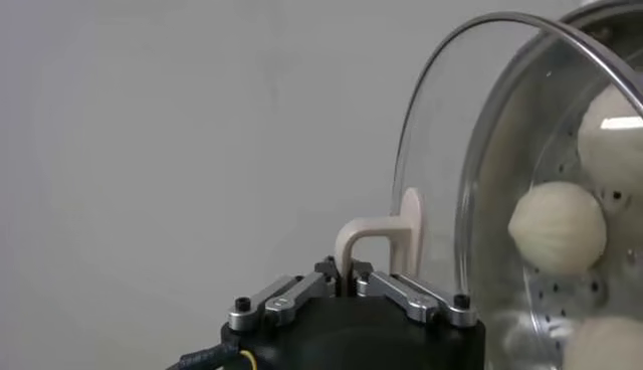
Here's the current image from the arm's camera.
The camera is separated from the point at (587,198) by 255 millimetres.
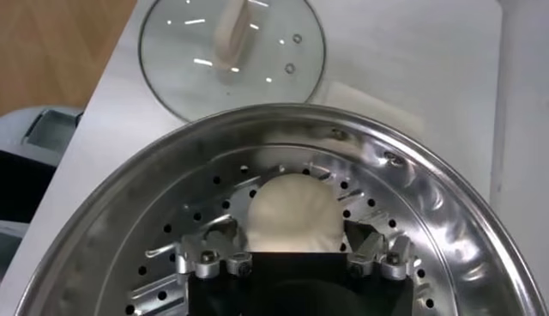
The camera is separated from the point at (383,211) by 248 millimetres.
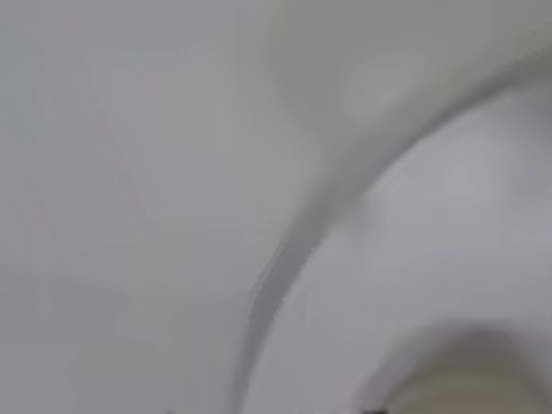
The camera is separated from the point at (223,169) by 338 millimetres.
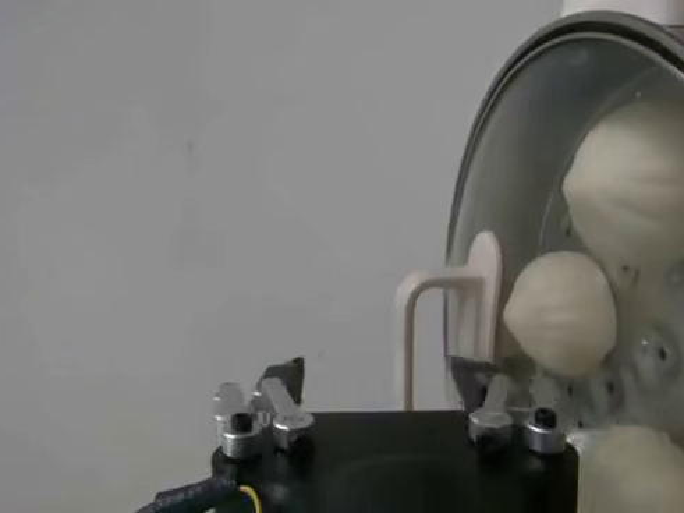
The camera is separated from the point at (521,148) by 277 millimetres.
